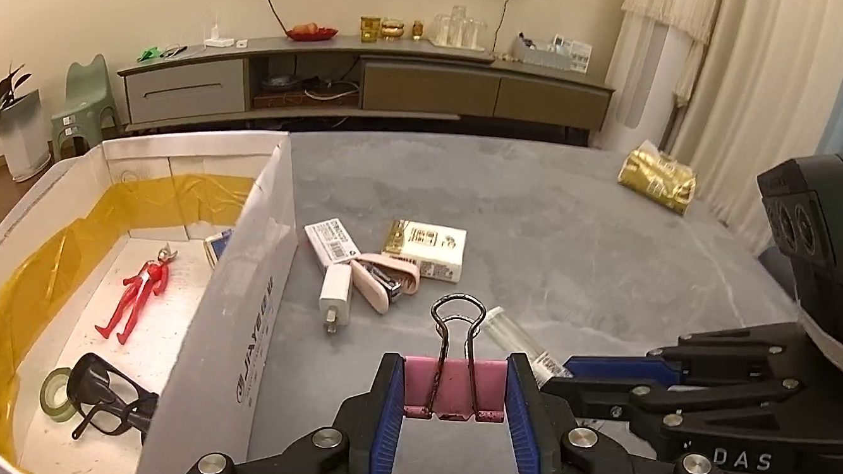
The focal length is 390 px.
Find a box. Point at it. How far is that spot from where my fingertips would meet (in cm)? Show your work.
Where the fingertips would meet: pixel (453, 364), depth ~ 13.1 cm
Box: pixel (430, 247), depth ~ 36.2 cm
Ahead = object depth - fingertip depth = 36.2 - 13.1 = 23.1 cm
Right of the fingertips ~ -2.1 cm
Down from the fingertips ~ -4.9 cm
Straight-line distance = sqrt(ahead**2 + right**2 + down**2) = sqrt(23.1**2 + (-2.1)**2 + (-4.9)**2) = 23.7 cm
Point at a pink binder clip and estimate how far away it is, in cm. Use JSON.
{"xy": [452, 389], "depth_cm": 11.9}
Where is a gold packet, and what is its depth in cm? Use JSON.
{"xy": [648, 172], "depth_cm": 58.2}
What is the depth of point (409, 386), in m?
0.119
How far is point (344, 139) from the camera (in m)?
0.582
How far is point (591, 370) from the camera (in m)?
0.177
